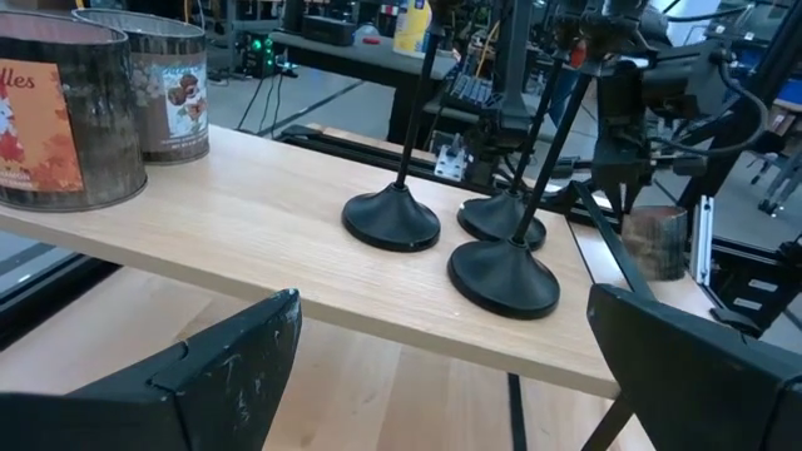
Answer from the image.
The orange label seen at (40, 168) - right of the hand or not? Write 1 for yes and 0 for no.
0

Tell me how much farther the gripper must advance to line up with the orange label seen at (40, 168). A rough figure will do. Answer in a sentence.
The orange label seen at (40, 168) is 0.10 m ahead.

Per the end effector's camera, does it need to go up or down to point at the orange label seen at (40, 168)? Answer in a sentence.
Nudge it up.

